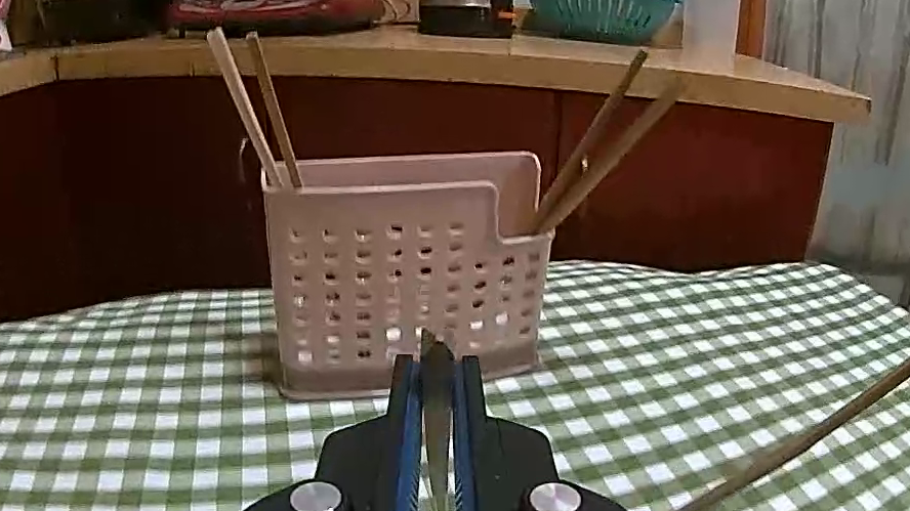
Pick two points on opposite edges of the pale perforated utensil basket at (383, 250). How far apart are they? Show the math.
Actual size ≈ 17.8 cm
Edge pixels: (272, 282), (547, 260)
Size in pixels = sqrt((547 - 272)^2 + (282 - 260)^2) = 276 px
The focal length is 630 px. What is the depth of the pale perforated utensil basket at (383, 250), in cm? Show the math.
Distance = focal length * actual size / size in pixels = 630 * 17.8 / 276 = 40.6 cm
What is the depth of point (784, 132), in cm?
71.0
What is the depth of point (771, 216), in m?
0.752
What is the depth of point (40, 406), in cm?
35.8
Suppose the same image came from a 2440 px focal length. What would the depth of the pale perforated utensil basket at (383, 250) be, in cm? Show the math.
Distance = focal length * actual size / size in pixels = 2440 * 17.8 / 276 = 157.4 cm
